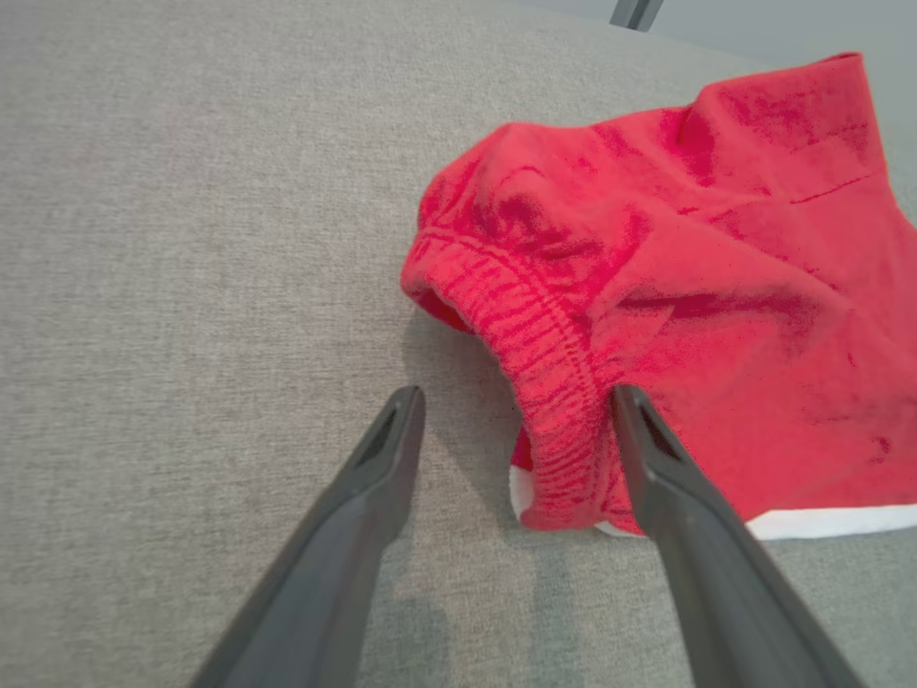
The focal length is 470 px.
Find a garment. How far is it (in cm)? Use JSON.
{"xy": [731, 314], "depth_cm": 13.5}
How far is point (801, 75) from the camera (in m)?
0.17
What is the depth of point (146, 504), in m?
0.13
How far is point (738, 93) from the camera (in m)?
0.17
